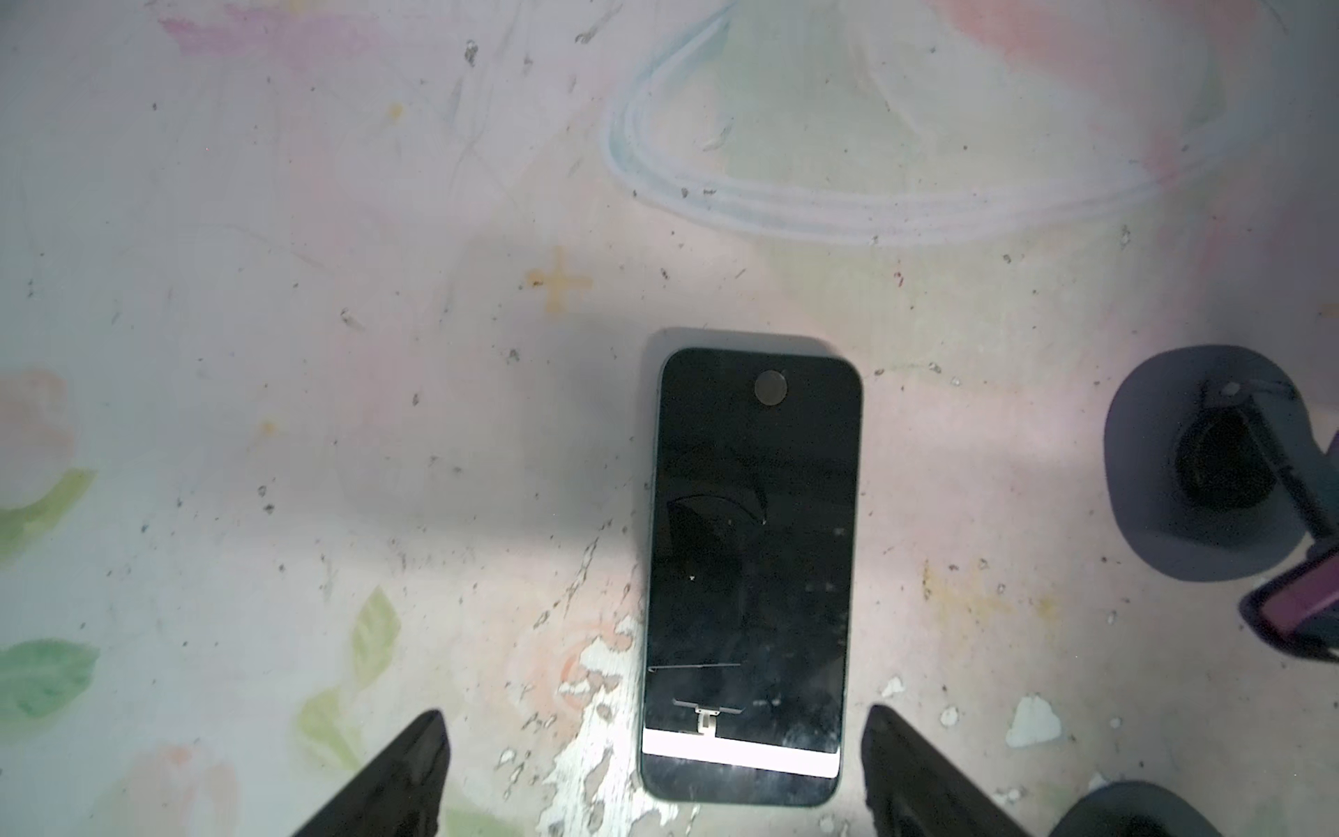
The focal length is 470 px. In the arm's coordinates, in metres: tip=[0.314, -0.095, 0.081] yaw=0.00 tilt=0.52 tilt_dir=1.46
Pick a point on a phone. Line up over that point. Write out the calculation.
Phone: pixel (760, 416)
Where the gripper would land: (634, 618)
Error right in the image ≈ 0.045 m
Error up in the image ≈ 0.067 m
Image right, in the arm's axes = (cos(yaw), sin(yaw)) = (cos(0.00), sin(0.00)) = (1.000, 0.000)
Image up, in the arm's axes = (-sin(yaw), cos(yaw)) = (0.000, 1.000)
Move = error right × image right + error up × image up = 0.045 × (1.000, 0.000) + 0.067 × (0.000, 1.000) = (0.045, 0.067) m
New position = tip + move = (0.314, -0.095) + (0.045, 0.067) = (0.359, -0.028) m
Distance to move = √(0.045² + 0.067²) = 0.081 m
Lined up already (within 0.02 m)? 0.081 ≥ 0.02, so no
